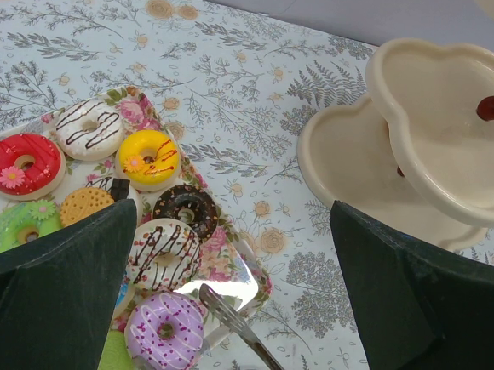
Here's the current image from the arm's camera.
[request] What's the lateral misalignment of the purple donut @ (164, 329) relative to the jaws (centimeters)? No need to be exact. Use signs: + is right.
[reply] -7
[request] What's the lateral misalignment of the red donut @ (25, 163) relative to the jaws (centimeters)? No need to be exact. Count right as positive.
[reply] -21
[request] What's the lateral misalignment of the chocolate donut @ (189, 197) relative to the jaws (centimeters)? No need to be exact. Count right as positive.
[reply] -5
